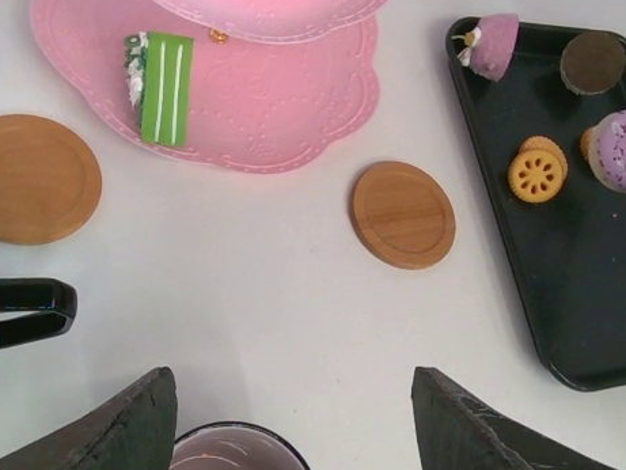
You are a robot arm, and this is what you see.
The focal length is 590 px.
Q: Do the jaws appear to the right of the black tray at x=571, y=237? Format: JSON
A: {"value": false}
Q: Does the brown coaster at x=23, y=173 have to be shifted right or left in the frame to come in line with the gripper? Format: JSON
A: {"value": "right"}
Q: Can you tell me whether moving the gripper 10 in forward would bring its fingertips beyond the brown coaster at x=23, y=173? Format: JSON
A: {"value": true}
